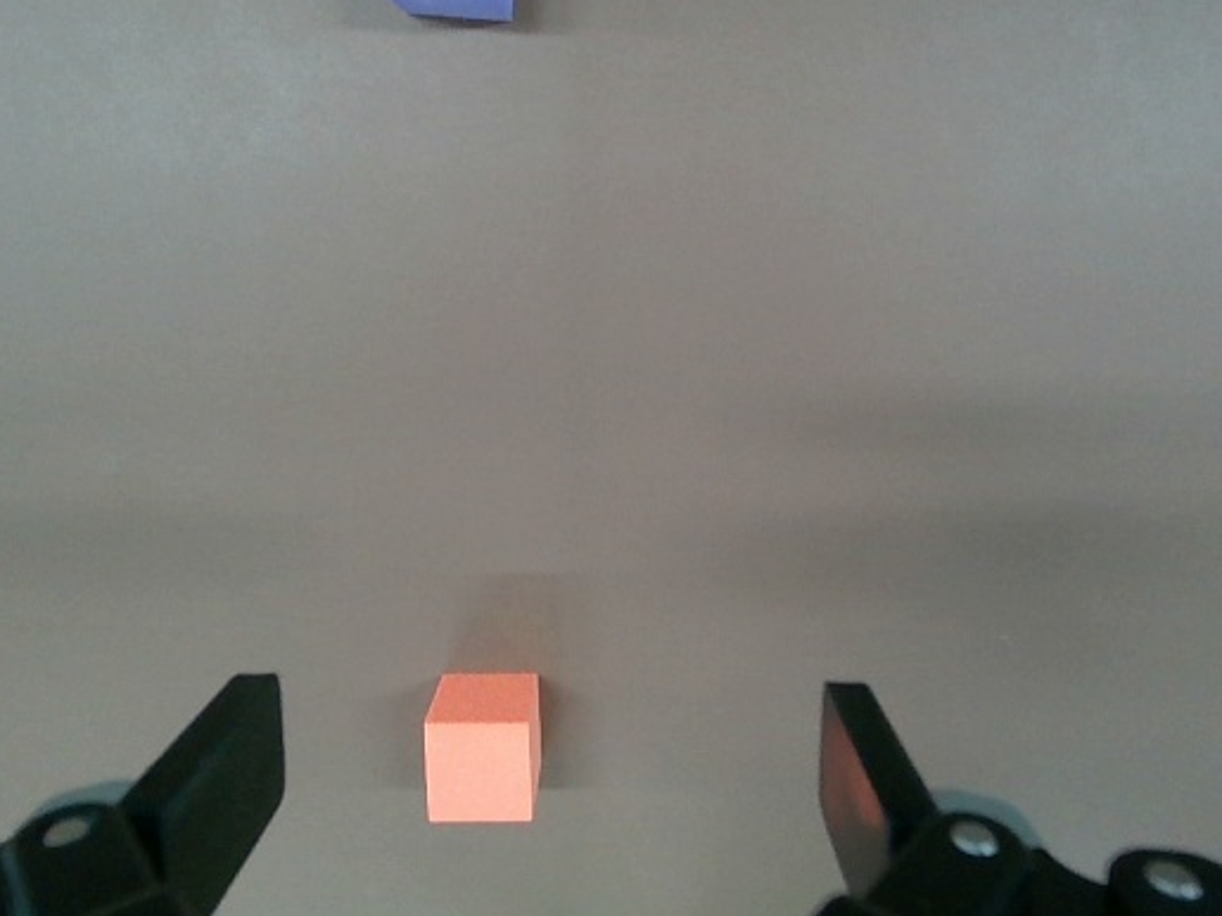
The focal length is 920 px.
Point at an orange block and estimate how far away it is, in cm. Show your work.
Location: (485, 715)
Opposite edges: (482, 675), (482, 822)
Apparent span = 822 - 675 = 147 px
Real span ≈ 8.2 cm
Distance from the camera = focal length · real span / apparent span = 920 · 8.2 / 147 = 51.3 cm
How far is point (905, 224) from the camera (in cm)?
53.1
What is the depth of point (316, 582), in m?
0.563
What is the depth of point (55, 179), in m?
0.520
